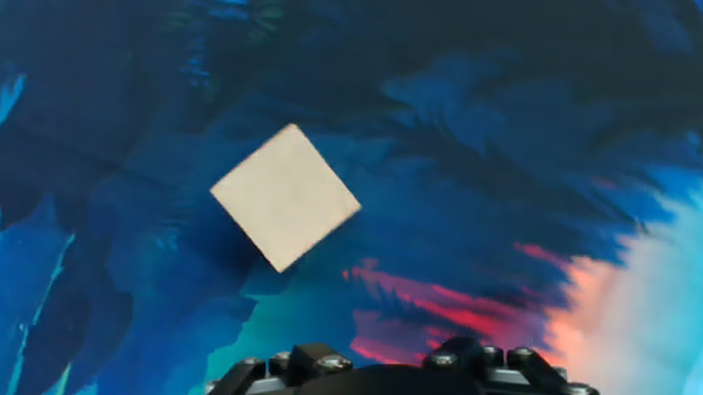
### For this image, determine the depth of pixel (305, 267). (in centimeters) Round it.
40 centimeters

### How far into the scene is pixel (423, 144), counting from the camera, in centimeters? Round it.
41 centimeters

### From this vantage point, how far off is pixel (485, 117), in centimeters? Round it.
41 centimeters

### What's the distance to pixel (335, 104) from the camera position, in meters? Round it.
0.41 meters

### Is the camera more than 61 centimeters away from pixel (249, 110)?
no

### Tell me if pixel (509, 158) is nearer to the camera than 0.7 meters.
yes

